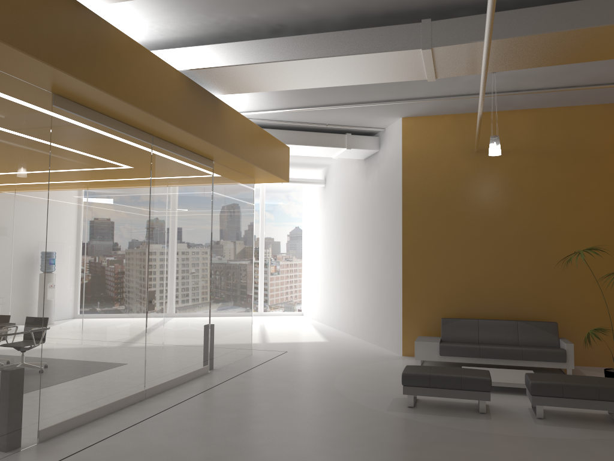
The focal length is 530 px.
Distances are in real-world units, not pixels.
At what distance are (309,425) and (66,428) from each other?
241 cm

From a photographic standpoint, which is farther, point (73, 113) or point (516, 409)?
point (516, 409)

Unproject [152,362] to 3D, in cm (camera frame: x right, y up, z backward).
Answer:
(-195, -166, -670)

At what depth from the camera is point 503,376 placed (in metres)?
7.37

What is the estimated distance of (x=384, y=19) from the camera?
6143 millimetres

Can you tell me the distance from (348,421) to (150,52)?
4.54m

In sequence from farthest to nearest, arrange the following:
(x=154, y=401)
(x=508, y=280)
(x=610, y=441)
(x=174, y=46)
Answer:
(x=508, y=280), (x=174, y=46), (x=154, y=401), (x=610, y=441)

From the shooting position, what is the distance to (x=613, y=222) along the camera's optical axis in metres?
9.04

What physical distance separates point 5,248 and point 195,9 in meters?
3.26

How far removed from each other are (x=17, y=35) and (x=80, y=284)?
97.2 inches

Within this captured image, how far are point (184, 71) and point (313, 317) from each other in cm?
1090

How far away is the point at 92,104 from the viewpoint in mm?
5471

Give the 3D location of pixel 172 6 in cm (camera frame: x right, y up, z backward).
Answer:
(-149, 248, -590)

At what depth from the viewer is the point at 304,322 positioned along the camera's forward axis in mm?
15684

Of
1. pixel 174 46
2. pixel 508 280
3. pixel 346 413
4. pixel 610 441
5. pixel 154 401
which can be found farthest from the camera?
pixel 508 280

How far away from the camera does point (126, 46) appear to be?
17.8ft

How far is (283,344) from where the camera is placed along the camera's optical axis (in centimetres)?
1113

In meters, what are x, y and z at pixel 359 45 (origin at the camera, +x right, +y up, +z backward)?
(0.59, 2.07, -5.96)

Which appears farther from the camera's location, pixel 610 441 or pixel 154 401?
pixel 154 401

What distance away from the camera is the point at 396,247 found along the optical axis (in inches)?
405

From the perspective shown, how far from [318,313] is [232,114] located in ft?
29.6

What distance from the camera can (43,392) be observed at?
16.3 feet
